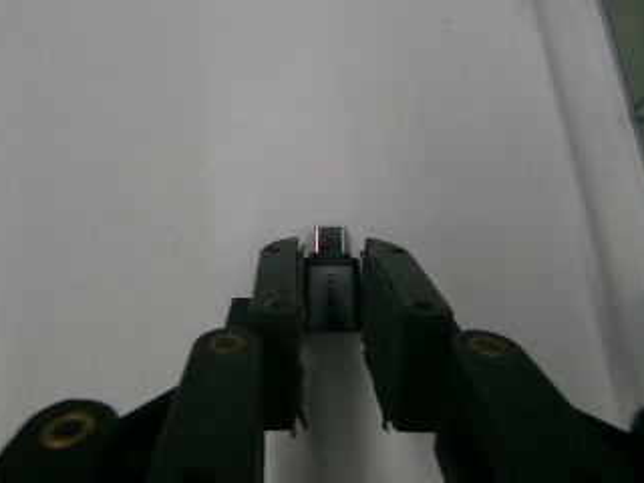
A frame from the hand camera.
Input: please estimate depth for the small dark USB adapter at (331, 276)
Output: 3.5 in.
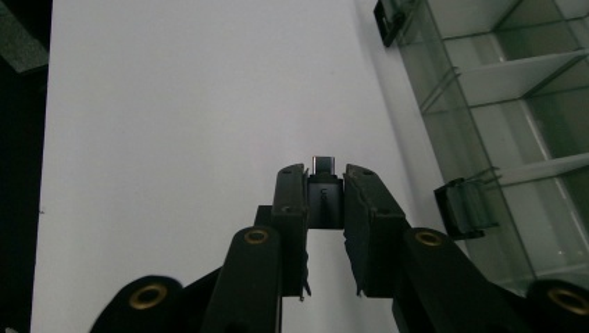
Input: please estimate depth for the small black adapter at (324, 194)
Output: 3.6 in.
